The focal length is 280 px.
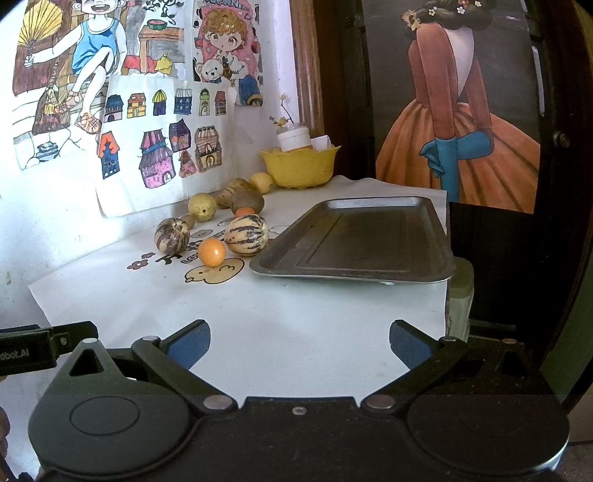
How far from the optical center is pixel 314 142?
0.688 meters

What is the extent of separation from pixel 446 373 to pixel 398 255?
0.243m

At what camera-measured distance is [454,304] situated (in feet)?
2.256

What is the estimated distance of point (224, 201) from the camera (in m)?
0.554

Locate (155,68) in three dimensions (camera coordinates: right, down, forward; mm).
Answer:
(-282, -366, 394)

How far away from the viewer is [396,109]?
2.629 feet

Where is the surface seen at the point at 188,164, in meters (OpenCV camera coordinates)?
(-0.233, -0.191, 0.526)

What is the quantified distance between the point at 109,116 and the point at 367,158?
822 millimetres

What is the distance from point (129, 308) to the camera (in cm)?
23.5

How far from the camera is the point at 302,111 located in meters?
0.744

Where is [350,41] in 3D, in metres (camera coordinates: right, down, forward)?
(0.180, -0.762, 0.758)

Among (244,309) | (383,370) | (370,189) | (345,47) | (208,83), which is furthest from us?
(345,47)

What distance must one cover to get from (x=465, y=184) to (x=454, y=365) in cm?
92.1

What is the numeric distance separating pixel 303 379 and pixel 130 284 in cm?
23.8

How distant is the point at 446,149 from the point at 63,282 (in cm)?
103.0

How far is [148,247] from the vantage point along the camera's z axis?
15.16 inches

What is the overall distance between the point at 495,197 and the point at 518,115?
0.303 metres

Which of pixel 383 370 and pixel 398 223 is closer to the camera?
pixel 383 370

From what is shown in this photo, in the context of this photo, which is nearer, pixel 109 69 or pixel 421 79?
pixel 109 69

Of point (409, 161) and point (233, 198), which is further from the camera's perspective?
point (409, 161)

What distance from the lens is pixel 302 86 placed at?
2.322ft

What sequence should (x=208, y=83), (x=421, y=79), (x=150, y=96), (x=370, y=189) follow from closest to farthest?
(x=150, y=96) → (x=208, y=83) → (x=370, y=189) → (x=421, y=79)

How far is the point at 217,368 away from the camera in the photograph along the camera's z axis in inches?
6.65
